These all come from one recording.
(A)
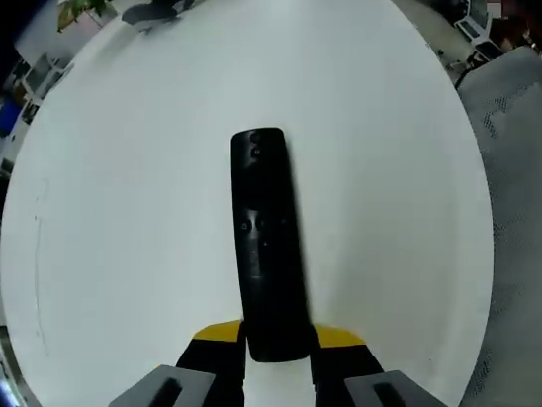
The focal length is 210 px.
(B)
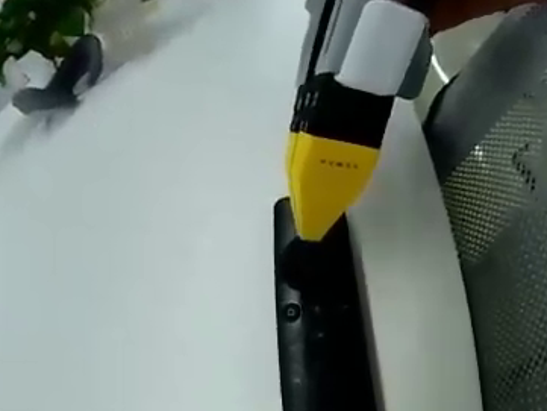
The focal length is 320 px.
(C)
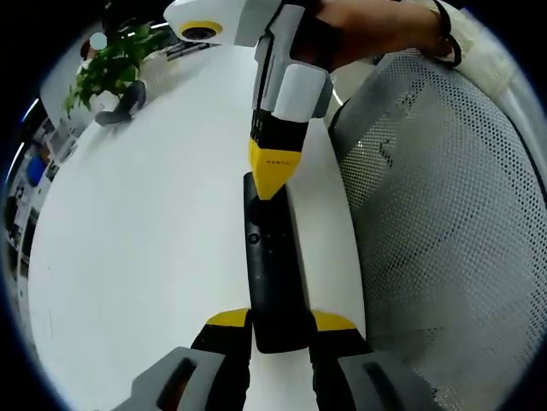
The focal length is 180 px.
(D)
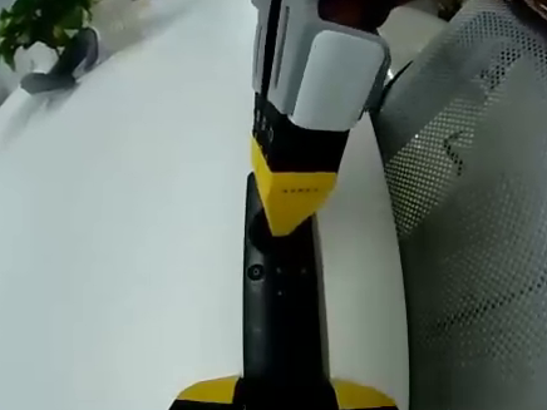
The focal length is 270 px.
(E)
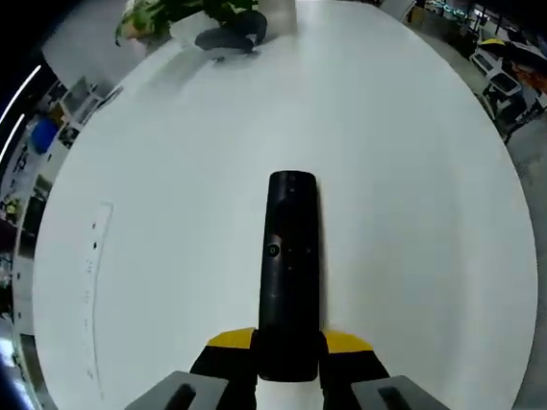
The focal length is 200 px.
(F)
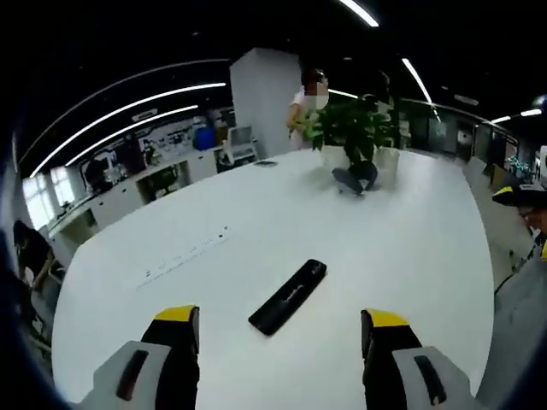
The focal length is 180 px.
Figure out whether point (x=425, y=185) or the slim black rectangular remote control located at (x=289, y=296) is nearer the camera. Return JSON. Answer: {"estimate": "slim black rectangular remote control located at (x=289, y=296)"}
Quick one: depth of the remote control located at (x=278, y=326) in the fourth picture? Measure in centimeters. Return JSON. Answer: {"estimate_cm": 10.5}
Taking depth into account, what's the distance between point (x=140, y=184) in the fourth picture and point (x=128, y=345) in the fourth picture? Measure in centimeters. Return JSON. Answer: {"estimate_cm": 11.7}
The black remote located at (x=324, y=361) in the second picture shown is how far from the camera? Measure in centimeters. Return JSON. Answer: {"estimate_cm": 11.7}
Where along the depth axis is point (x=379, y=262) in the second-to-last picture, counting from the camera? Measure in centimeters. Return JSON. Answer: {"estimate_cm": 13.5}
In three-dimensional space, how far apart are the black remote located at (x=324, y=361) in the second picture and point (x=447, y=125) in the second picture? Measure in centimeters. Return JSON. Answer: {"estimate_cm": 17.3}
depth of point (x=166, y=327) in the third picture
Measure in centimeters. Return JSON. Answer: {"estimate_cm": 11.4}
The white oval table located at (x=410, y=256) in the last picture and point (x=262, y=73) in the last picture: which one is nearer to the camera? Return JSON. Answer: {"estimate": "white oval table located at (x=410, y=256) in the last picture"}
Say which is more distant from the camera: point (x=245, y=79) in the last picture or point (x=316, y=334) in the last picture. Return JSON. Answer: {"estimate": "point (x=245, y=79) in the last picture"}
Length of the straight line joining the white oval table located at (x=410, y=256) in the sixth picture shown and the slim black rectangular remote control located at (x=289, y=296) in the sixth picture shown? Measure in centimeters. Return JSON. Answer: {"estimate_cm": 24.4}
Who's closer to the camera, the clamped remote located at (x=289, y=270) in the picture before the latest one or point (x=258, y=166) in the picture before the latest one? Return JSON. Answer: {"estimate": "clamped remote located at (x=289, y=270) in the picture before the latest one"}
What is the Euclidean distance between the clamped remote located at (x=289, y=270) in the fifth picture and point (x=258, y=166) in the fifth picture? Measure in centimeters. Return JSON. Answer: {"estimate_cm": 10.7}
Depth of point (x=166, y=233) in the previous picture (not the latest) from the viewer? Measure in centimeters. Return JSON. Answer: {"estimate_cm": 18.2}
